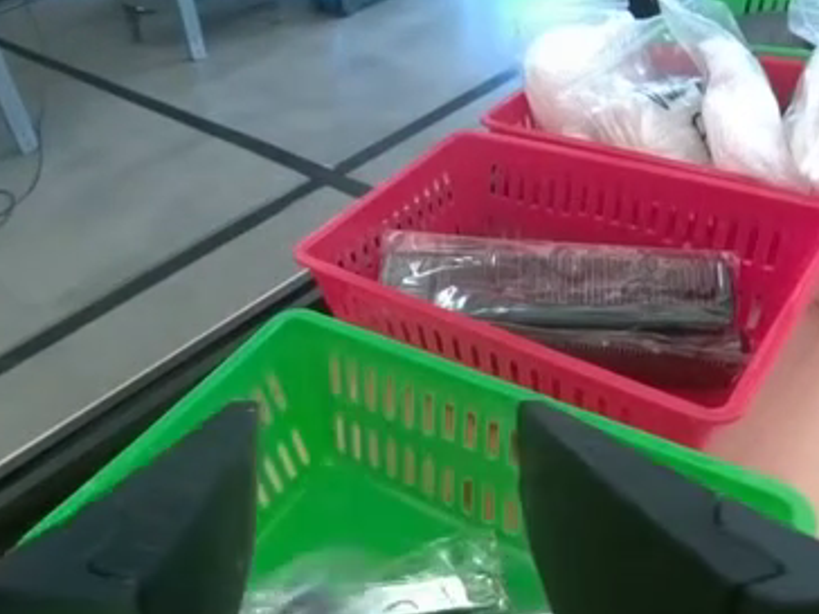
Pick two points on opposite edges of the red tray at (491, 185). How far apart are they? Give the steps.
Physical size ≈ 15.2 cm
Edges: (376, 190), (788, 334)
Apparent size = √((788 - 376)² + (334 - 190)²) = 436 px
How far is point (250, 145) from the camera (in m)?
2.542
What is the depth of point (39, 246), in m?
2.206
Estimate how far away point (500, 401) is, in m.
0.196
